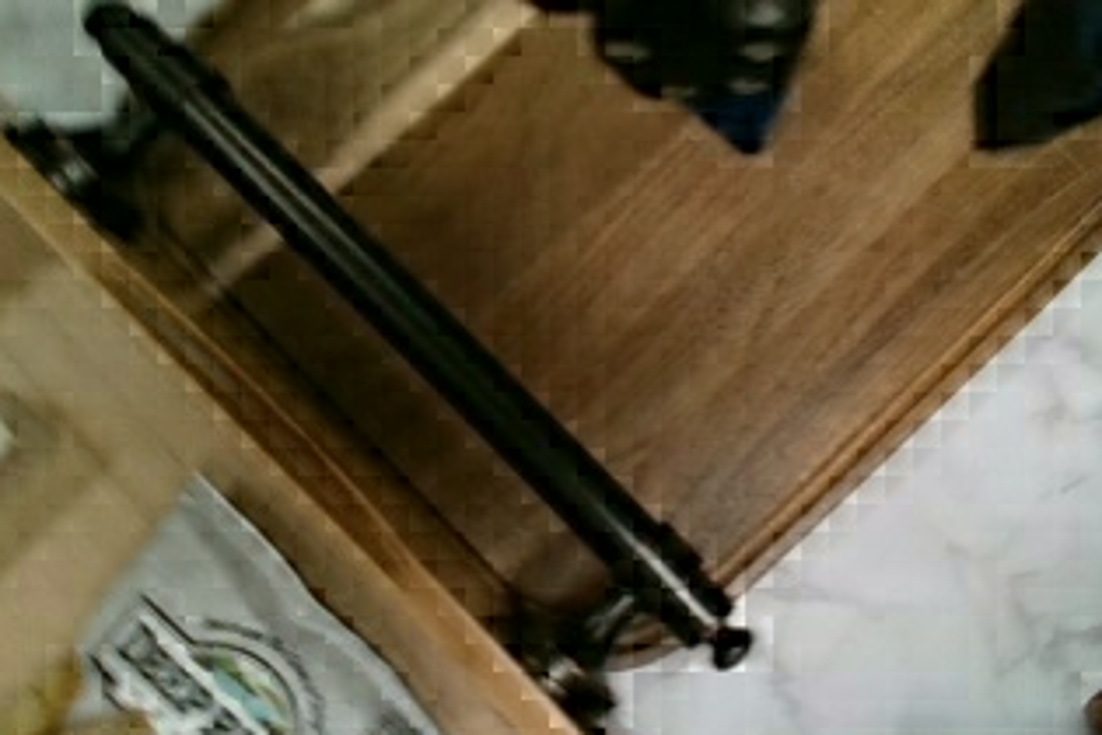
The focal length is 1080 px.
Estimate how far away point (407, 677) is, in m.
0.377
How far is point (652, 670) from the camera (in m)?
0.419
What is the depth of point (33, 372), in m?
0.396
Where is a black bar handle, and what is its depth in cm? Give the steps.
Position in the image: (655, 565)
Edge pixels: (400, 350), (442, 308)
Size in pixels = sqrt((442 - 400)^2 + (350 - 308)^2) = 59 px
True size: about 1.9 cm
Distance = focal length * true size / size in pixels = 1080 * 1.9 / 59 = 34.8 cm
